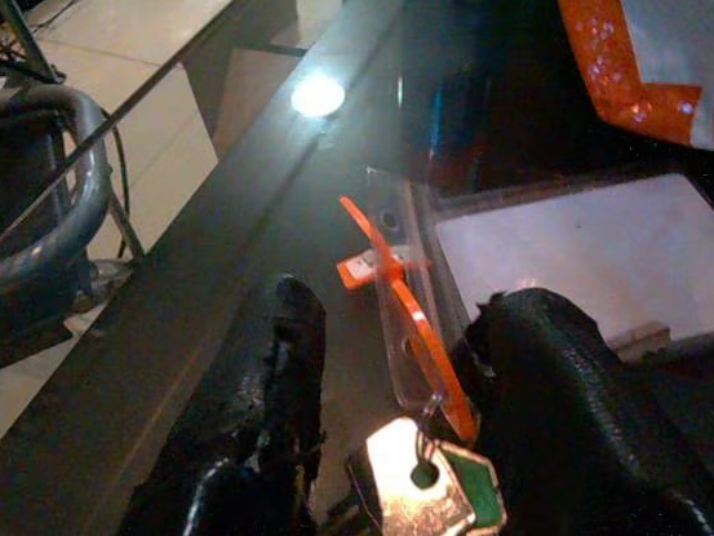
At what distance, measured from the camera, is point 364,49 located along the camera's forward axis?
28.5 cm

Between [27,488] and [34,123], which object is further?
[34,123]

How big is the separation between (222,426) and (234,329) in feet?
0.06

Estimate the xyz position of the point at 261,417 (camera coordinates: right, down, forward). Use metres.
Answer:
(-0.012, 0.018, 0.064)

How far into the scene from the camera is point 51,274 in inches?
13.90

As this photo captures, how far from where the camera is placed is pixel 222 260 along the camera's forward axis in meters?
0.21

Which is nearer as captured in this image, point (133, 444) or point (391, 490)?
point (391, 490)

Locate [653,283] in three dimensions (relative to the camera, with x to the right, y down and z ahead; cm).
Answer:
(8.7, 0.5, 14.9)

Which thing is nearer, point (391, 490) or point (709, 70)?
point (391, 490)

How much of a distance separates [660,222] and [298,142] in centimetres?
15.5

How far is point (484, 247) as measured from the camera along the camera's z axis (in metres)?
0.15

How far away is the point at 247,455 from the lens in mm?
61

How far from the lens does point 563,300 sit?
0.09 m

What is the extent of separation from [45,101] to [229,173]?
0.36 m

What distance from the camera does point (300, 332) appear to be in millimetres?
80

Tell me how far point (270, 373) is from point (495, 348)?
43 millimetres

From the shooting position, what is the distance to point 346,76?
0.893 ft
